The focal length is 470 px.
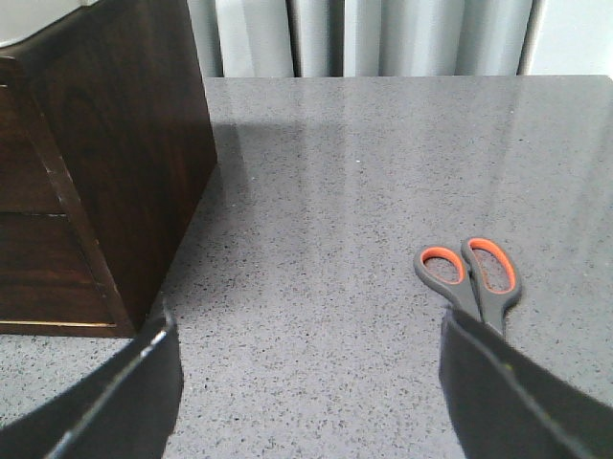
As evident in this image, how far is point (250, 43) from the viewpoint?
0.684 metres

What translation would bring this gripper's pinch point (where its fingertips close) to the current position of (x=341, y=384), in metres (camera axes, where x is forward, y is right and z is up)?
(0.187, 0.020, -0.075)

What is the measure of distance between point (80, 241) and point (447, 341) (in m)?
0.243

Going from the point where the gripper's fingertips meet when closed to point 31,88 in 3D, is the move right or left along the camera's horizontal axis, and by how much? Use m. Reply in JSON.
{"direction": "left", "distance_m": 0.133}

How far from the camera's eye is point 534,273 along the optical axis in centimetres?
37.4

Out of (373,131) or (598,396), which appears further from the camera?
(373,131)

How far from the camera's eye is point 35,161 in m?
0.248

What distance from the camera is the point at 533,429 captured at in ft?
0.237

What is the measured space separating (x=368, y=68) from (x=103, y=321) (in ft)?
1.749

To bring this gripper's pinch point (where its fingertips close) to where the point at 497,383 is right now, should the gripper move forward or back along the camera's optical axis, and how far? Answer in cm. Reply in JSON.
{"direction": "back", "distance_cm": 3.2}

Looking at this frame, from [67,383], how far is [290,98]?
1.501 ft

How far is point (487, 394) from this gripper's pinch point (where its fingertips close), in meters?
0.043

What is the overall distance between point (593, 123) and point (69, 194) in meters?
0.563

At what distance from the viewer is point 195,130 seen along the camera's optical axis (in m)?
0.453

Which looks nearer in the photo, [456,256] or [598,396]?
[598,396]

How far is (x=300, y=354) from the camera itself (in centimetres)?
32.4

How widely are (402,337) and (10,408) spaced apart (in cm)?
26.1

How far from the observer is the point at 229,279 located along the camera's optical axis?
383 mm

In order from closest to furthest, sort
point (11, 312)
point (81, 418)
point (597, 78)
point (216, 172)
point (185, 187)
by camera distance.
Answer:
point (81, 418)
point (11, 312)
point (185, 187)
point (216, 172)
point (597, 78)

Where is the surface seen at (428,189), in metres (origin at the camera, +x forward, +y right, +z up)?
(0.472, 0.119, 0.030)

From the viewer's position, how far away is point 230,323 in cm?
34.7

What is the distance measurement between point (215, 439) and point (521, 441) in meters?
0.242

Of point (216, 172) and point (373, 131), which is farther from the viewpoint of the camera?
point (373, 131)

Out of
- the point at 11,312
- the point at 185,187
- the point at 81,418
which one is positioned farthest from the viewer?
the point at 185,187

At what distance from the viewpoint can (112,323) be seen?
1.092ft

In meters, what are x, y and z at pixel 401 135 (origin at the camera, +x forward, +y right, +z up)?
(0.561, 0.109, 0.101)

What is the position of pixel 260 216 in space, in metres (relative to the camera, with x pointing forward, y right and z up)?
(0.448, -0.048, 0.003)
